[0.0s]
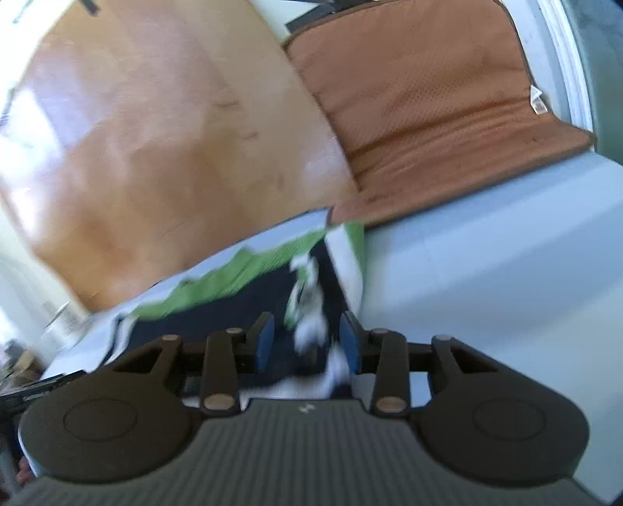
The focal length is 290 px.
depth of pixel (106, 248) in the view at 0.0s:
49.9 centimetres
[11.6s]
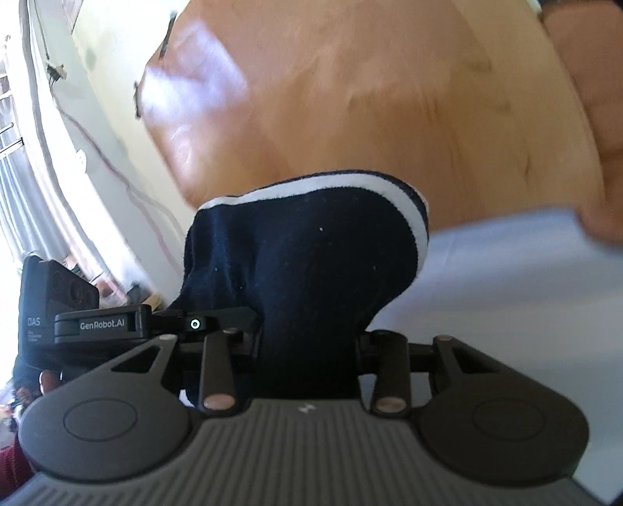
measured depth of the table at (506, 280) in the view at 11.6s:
22.4 centimetres
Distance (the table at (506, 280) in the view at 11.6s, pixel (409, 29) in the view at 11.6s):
30.8 centimetres
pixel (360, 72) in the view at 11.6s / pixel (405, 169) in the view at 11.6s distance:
15.0 centimetres
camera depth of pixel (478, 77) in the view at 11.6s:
25.5 centimetres
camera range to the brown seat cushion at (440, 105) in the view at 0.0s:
31.4 centimetres
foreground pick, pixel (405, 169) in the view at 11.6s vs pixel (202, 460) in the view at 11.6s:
Pixel (202, 460) in the view at 11.6s
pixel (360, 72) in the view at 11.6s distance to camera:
32.5 centimetres
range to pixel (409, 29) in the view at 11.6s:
26.0 centimetres
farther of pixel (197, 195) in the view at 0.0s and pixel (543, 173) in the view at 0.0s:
Pixel (197, 195) in the view at 0.0s
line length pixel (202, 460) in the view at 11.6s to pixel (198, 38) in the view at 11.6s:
56.7 centimetres
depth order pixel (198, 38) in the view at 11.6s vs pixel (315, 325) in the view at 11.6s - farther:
Pixel (198, 38) in the view at 11.6s
